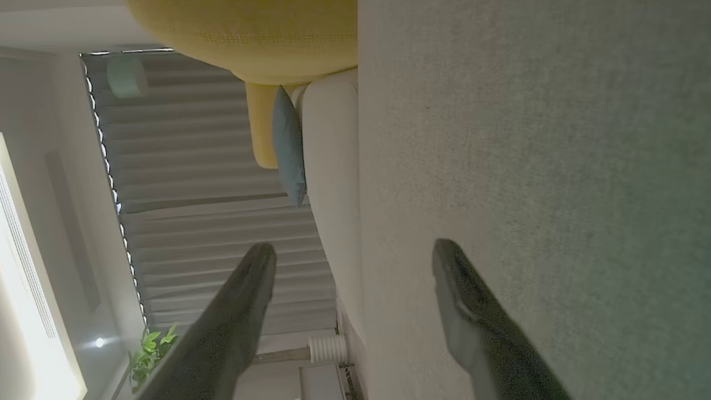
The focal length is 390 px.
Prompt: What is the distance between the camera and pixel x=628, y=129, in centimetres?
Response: Roughly 10.7 centimetres.

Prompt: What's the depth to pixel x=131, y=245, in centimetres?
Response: That's 380.8 centimetres.

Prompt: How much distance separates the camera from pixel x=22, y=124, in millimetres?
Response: Around 2879 millimetres.

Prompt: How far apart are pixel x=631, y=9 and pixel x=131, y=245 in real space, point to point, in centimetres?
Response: approx 438.9 centimetres

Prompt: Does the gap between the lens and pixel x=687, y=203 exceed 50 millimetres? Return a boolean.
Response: true

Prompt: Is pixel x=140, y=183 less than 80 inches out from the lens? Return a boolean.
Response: false

